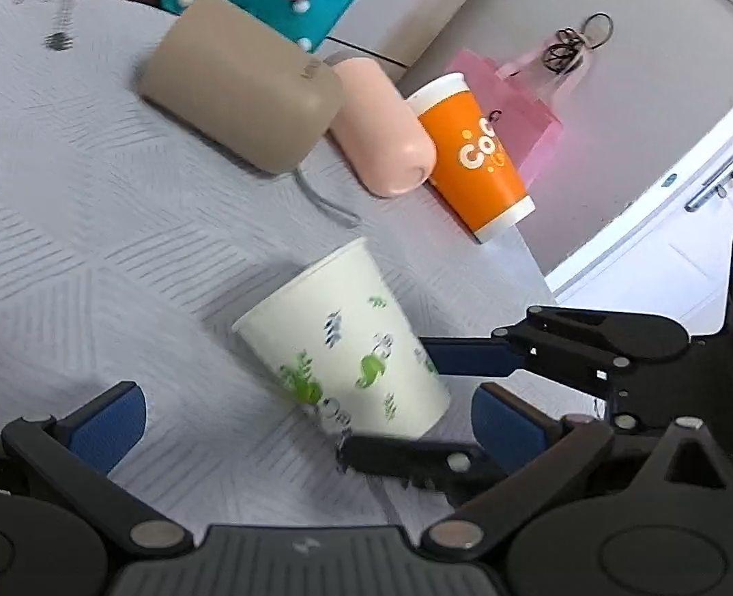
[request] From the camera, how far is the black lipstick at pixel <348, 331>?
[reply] not visible
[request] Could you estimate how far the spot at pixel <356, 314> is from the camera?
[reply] 7.6 in
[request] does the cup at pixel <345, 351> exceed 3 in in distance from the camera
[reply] yes
